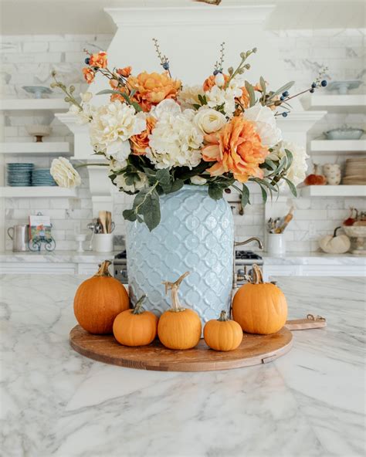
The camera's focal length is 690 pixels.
* **farther from camera (the kitchen canister at (19, 238) vs the orange pumpkin at (178, 322)):** the kitchen canister
* **farther item, the floral arrangement at (185, 133) vs the point at (306, 39):** the point at (306, 39)
* **the decorative ceramic jar at (184, 252) z distance from camera:** 1.4 metres
* **range to the point at (131, 373):** 1.2 metres
* **the point at (42, 393) camera range:** 1.2 metres
* **depth to the point at (285, 263):** 3.7 metres
